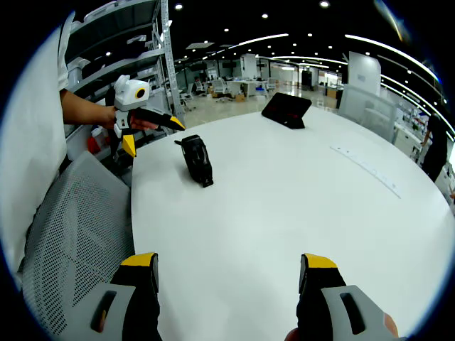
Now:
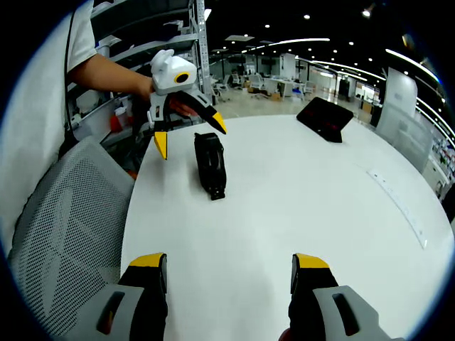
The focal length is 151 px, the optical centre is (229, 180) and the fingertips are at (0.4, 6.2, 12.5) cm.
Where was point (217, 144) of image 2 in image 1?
[201, 142]
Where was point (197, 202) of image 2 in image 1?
[192, 192]
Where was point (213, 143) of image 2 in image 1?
[197, 142]
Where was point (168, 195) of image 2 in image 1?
[166, 192]
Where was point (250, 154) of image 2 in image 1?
[226, 150]
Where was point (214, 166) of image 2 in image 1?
[201, 160]
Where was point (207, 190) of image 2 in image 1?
[198, 180]
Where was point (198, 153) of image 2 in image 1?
[186, 152]
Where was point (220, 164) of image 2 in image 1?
[205, 158]
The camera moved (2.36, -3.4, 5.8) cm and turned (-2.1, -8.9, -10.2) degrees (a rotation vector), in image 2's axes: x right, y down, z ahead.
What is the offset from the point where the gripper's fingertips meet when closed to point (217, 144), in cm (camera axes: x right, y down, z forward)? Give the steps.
Match in image 1: (201, 142)
Lens distortion: too large to triangulate
Depth ≈ 24.7 cm
Right of the camera = (x − centre x) × depth ÷ focal length = (217 − 229) × 24.7 ÷ 151 = -2.0 cm
Down from the camera = (y − centre y) × depth ÷ focal length = (144 − 180) × 24.7 ÷ 151 = -5.9 cm
Offset = (right, down, depth) − fingertips = (-2.0, -5.9, 24.7) − (0.4, 6.2, 12.5) = (-2.4, -12.1, 12.2) cm
Between the fingers? no
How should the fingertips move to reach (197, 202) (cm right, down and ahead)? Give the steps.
Match in image 1: (192, 192)
Lens distortion: small
With the camera's turn undone = (192, 192) rotated by (2.1, 8.9, 10.2) degrees = (215, 182)
Parallax in y = 182 − 202 = -20 px
Pixels from centre = 182 − 180 = 2 px
Depth = (focal length × move down − pixels from centre × move ahead) ÷ parallax = (151 × (-3.4) − 2 × 5.8) ÷ (-20) = (-513.4 − 11.6) ÷ (-20) = -525 ÷ (-20) = 26.2 cm
Right of the camera = (x − centre x) × depth ÷ focal length = (197 − 229) × 26.2 ÷ 151 = -5.6 cm
Down from the camera = (y − centre y) × depth ÷ focal length = (202 − 180) × 26.2 ÷ 151 = 3.8 cm
Offset = (right, down, depth) − fingertips = (-5.6, 3.8, 26.2) − (0.4, 6.2, 12.5) = (-6.0, -2.4, 13.7) cm
Between the fingers? no
